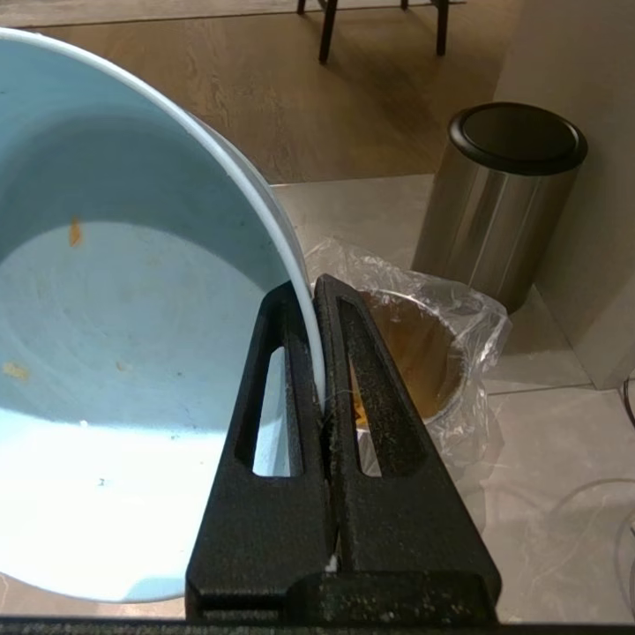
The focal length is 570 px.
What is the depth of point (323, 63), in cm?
180.6
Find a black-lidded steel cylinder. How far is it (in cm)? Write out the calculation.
Location: (515, 153)
Endpoints: (437, 172), (555, 222)
Apparent size = √((555 − 437)² + (222 − 172)²) = 128 px
Actual size ≈ 19.6 cm
Depth = focal length × actual size ÷ apparent size = 570 × 19.6 ÷ 128 = 87.3 cm
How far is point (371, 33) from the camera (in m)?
1.966
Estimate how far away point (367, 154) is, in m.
1.436
